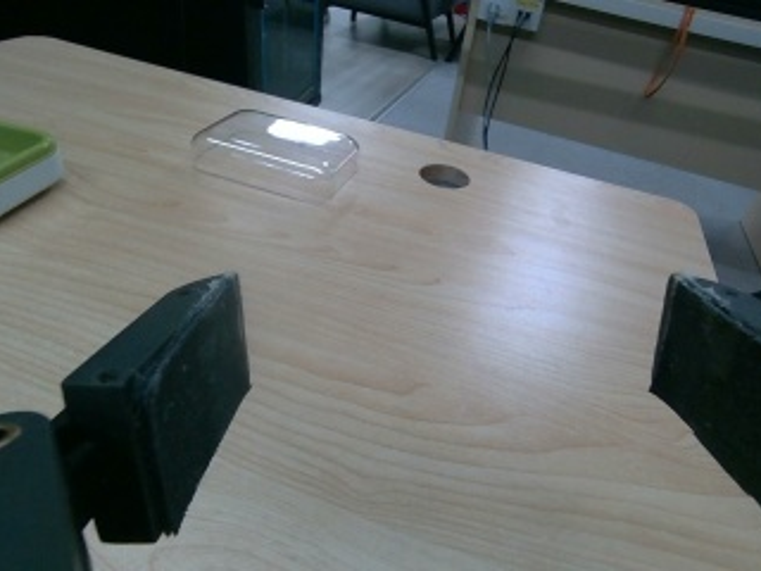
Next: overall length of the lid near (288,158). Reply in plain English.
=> Maybe 13 cm.
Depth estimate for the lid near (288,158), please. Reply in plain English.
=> 43 cm.
